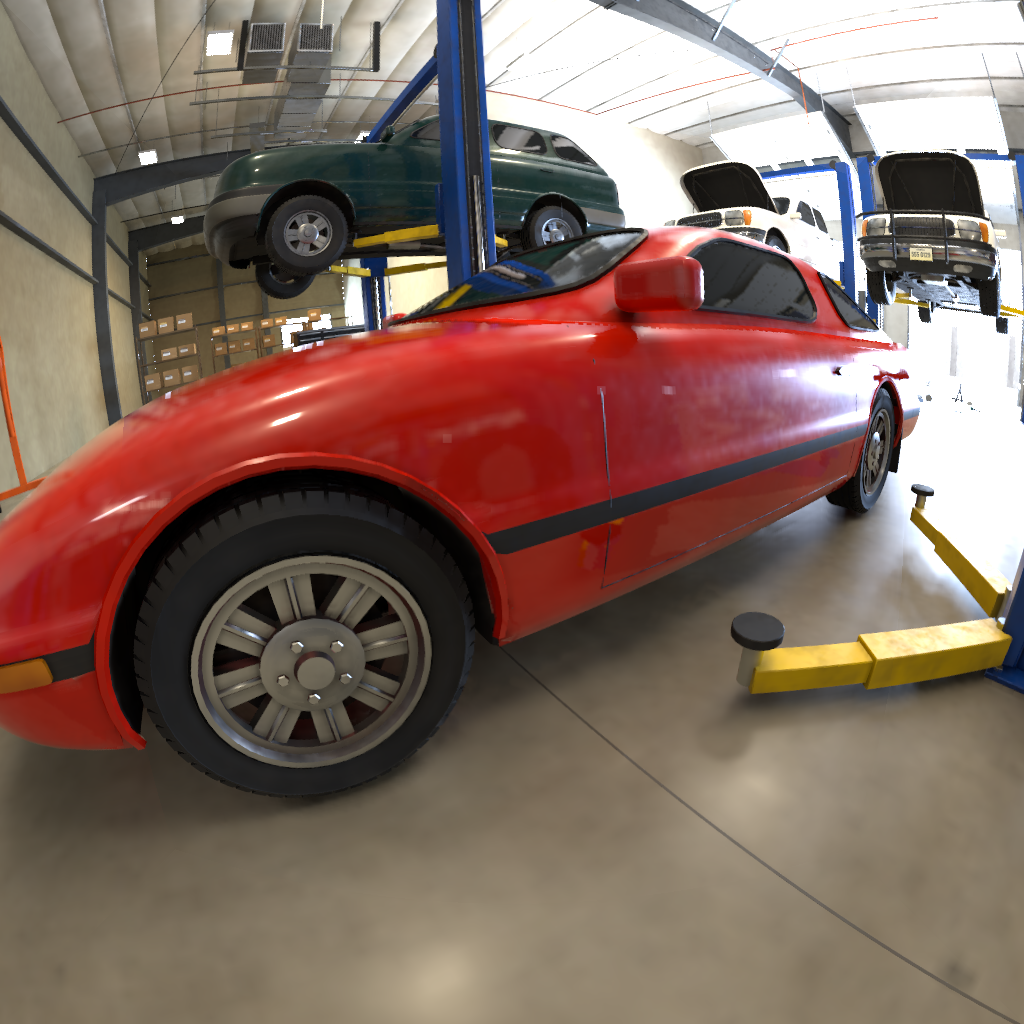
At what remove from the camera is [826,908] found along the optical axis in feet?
1.622

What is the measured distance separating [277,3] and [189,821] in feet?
29.974

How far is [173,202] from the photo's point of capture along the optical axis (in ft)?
34.862

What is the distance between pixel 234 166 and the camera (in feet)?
9.657

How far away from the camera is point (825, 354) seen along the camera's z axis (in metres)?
1.392

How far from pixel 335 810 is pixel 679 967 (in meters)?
0.661

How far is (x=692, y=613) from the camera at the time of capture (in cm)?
138.0

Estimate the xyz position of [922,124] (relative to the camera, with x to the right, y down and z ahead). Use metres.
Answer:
(7.912, -7.469, 5.113)

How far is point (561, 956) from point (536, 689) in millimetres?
650

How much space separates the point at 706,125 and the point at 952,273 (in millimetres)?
10150

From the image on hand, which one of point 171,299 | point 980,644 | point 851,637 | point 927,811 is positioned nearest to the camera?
point 927,811

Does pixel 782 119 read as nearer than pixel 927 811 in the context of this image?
No

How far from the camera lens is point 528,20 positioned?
18.583 feet

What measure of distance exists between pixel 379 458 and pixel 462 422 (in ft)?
0.467

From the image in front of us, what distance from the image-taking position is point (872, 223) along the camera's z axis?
4416 mm

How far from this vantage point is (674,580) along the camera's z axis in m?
1.577

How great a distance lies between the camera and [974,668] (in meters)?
0.852

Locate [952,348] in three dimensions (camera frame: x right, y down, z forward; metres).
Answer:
(20.062, -7.447, 15.571)

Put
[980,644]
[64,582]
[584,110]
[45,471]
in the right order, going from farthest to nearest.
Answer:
1. [584,110]
2. [45,471]
3. [980,644]
4. [64,582]

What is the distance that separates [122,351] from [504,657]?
1556.7 cm

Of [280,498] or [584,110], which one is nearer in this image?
[280,498]

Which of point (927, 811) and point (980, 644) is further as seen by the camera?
point (980, 644)

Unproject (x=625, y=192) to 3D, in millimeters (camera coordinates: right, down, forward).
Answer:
(3006, -8463, 11115)
